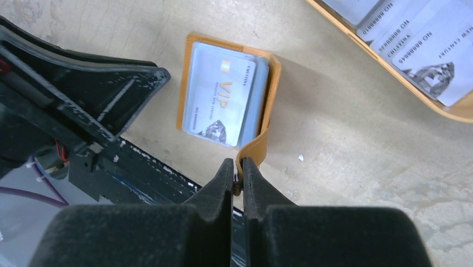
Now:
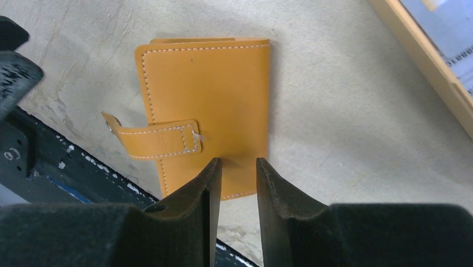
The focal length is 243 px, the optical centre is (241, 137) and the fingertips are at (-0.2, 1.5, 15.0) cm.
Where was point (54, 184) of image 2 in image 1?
[109, 176]
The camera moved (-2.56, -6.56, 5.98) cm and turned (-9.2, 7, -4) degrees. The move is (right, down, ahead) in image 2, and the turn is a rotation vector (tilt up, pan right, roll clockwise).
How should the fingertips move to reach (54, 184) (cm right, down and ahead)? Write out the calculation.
Same point in image 1: (109, 176)
Lens distortion: small
Corrected for the turn = (109, 176) rotated by (9.2, -7, 4) degrees = (68, 127)
Parallax in y = 127 − 184 = -57 px
Pixels from centre = 127 − 137 = -10 px
Depth = (focal length × move down − pixels from centre × move ahead) ÷ parallax = (243 × (-6.56) − (-10) × 5.98) ÷ (-57) = (-1594.08 − (-59.8)) ÷ (-57) = -1534.28 ÷ (-57) = 26.9 cm
Right of the camera ≈ -21.0 cm
Down from the camera ≈ 5.3 cm
From the fingertips = (right, down, depth) − fingertips = (-21.0, 5.3, 26.9) − (-0.2, 1.5, 15.0) = (-20.8, 3.8, 11.9) cm
Between the fingers? no
